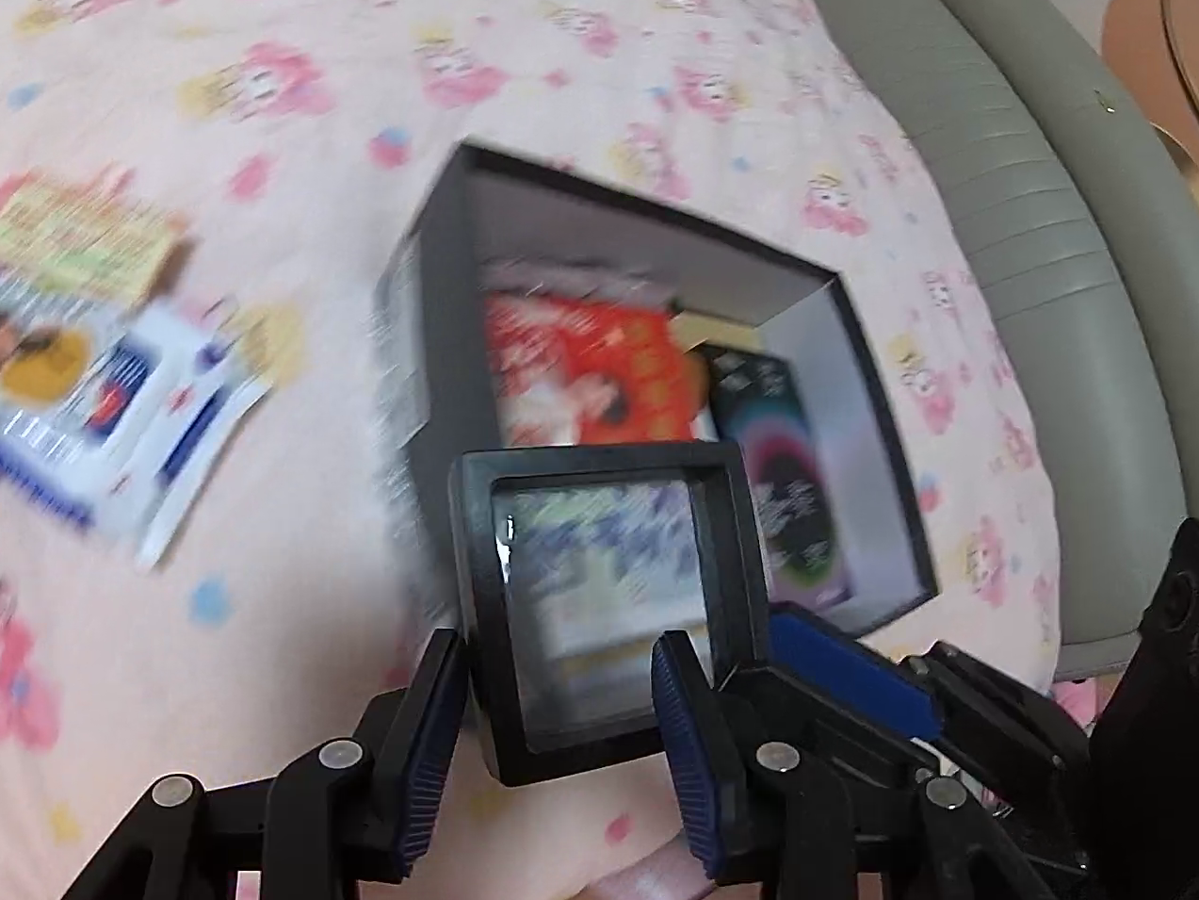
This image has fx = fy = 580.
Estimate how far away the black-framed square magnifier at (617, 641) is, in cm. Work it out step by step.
Actual size: about 7.6 cm
Edges: (598, 446), (629, 760)
Size in the image = sqrt((629 - 598)^2 + (760 - 446)^2) = 316 px
Distance from the camera = focal length * actual size / size in the image = 580 * 7.6 / 316 = 13.9 cm
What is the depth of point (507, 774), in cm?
11.9
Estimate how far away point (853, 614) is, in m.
0.341
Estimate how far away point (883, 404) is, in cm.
34.9
